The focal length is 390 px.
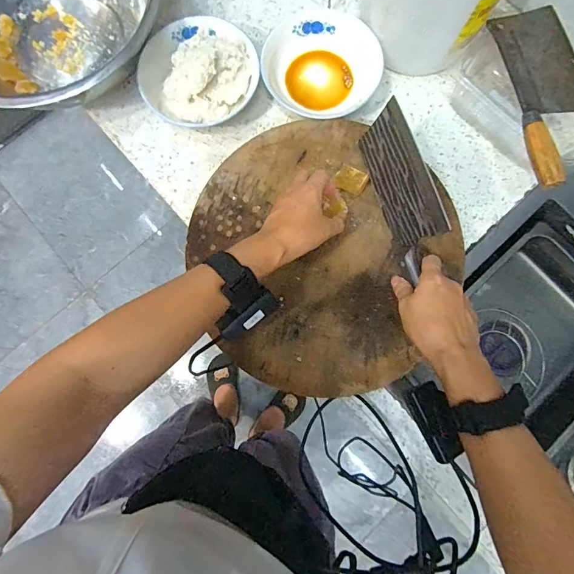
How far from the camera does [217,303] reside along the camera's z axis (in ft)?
1.225

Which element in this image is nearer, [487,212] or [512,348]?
[487,212]

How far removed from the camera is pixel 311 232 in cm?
42.9

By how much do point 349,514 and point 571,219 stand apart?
1132 mm

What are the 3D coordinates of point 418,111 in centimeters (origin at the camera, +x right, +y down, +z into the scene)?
(20.8, -27.8, 59.2)

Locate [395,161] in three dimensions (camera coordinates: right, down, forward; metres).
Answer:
(0.125, -0.145, 0.434)

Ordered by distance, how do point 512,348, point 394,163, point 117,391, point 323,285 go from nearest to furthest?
point 117,391, point 394,163, point 323,285, point 512,348

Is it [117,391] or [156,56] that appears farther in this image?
[156,56]

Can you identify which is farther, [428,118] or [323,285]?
[428,118]

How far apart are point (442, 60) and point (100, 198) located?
4.074 ft

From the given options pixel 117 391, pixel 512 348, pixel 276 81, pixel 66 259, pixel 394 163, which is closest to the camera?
pixel 117 391

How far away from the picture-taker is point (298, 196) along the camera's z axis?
431 mm

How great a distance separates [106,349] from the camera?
1.030 feet

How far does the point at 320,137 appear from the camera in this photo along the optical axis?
1.762ft

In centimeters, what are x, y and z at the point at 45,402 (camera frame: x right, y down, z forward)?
(-17.0, 8.0, 28.5)

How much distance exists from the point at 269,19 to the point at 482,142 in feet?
1.320

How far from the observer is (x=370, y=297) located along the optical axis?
51.2cm

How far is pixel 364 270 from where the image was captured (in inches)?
20.31

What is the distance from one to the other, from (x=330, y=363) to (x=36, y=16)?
724 mm

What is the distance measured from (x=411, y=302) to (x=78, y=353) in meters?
0.310

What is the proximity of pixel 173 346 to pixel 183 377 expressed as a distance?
1055 mm

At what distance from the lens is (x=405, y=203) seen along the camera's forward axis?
1.443ft

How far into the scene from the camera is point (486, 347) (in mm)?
668
